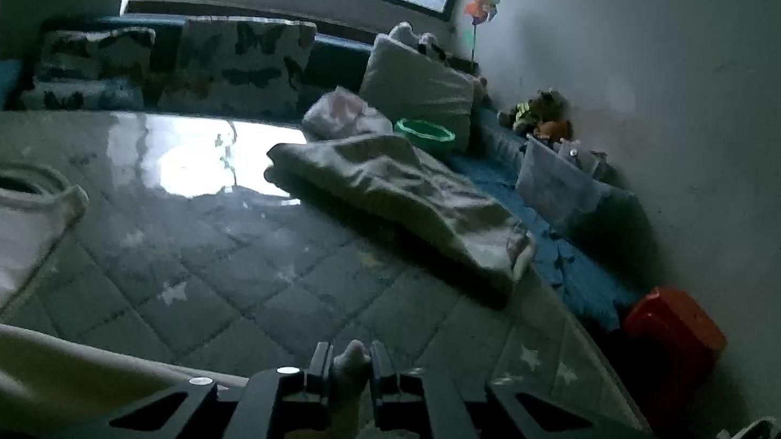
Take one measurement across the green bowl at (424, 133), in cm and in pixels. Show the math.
Physical size ≈ 26.9 cm
Edge pixels: (399, 118), (454, 150)
Size in the image = √((454 - 399)² + (150 - 118)²) = 64 px
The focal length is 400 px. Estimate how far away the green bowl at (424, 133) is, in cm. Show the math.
Distance = focal length × physical size / size in the image = 400 × 26.9 / 64 = 168.1 cm
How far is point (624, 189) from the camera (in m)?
1.252
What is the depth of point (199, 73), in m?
1.479
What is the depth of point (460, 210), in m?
0.419
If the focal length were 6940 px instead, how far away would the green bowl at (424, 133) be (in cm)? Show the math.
Distance = focal length × physical size / size in the image = 6940 × 26.9 / 64 = 2917.0 cm
